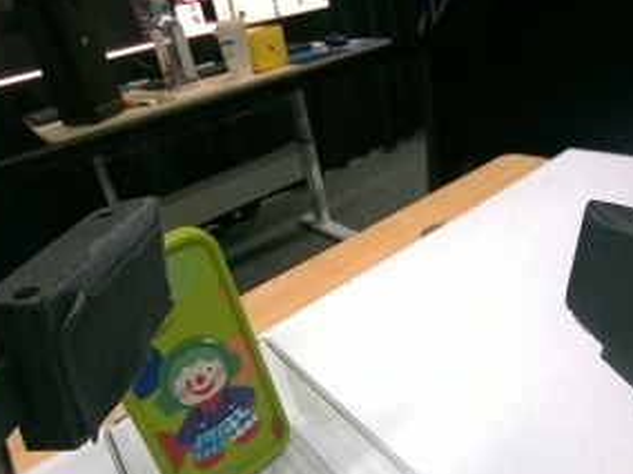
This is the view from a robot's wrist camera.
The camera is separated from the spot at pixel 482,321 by 37.6 cm.
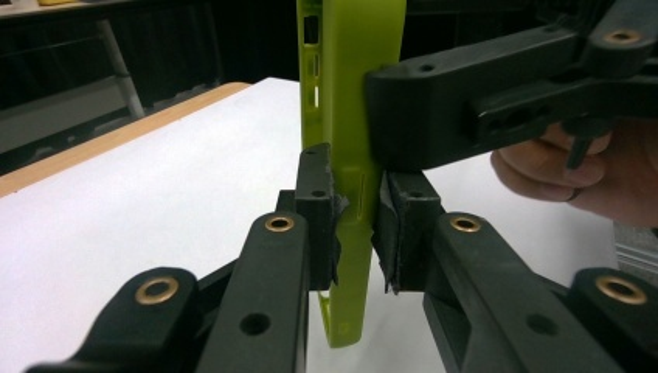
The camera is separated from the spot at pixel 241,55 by 134.7 cm.
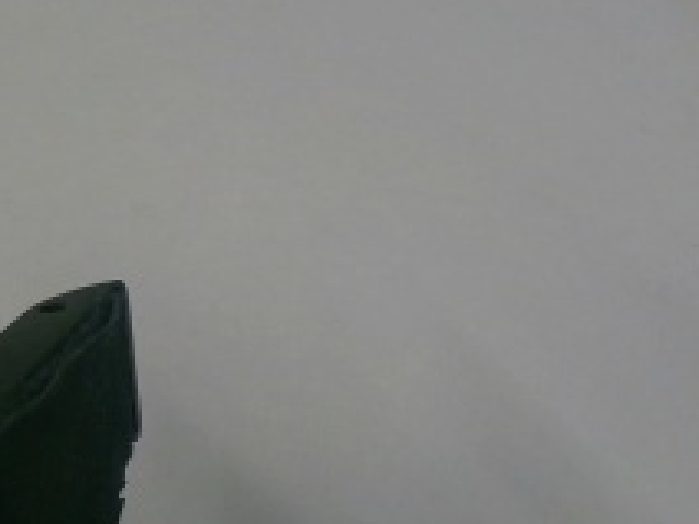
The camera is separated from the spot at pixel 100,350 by 8.6 cm.
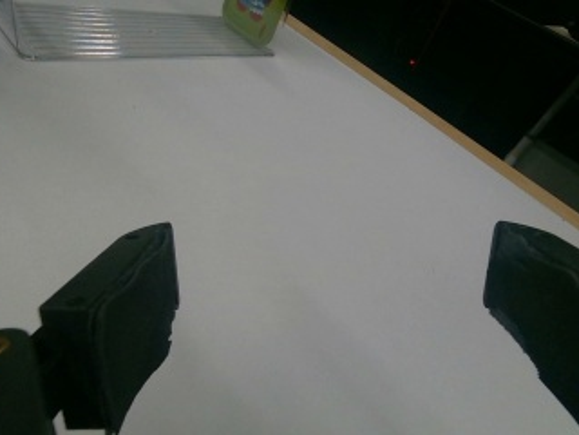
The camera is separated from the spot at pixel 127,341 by 7.0 cm.
